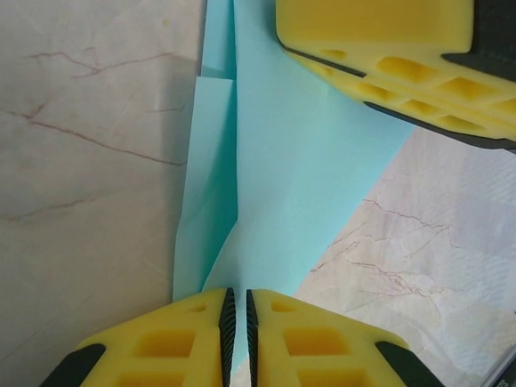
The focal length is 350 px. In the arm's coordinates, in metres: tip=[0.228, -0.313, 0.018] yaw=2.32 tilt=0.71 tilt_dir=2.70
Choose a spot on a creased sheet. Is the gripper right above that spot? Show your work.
Creased sheet: at (294, 182)
Going straight down, the gripper lands at: (234, 304)
Offset right in the image ~ 0.021 m
Offset up in the image ~ 0.031 m
Image right, in the arm's axes = (cos(yaw), sin(yaw)) = (cos(2.32), sin(2.32)) = (-0.681, 0.732)
Image up, in the arm's axes = (-sin(yaw), cos(yaw)) = (-0.732, -0.681)
Move = offset right * image right + offset up * image up = 0.021 * (-0.681, 0.732) + 0.031 * (-0.732, -0.681) = (-0.037, -0.006) m
Goal = tip + move = (0.228, -0.313) + (-0.037, -0.006) = (0.191, -0.319) m
Length of the move = sqrt((-0.037)**2 + (-0.006)**2) = 0.037 m
Lined up (within 0.02 m)? 0.037 >= 0.02, so no
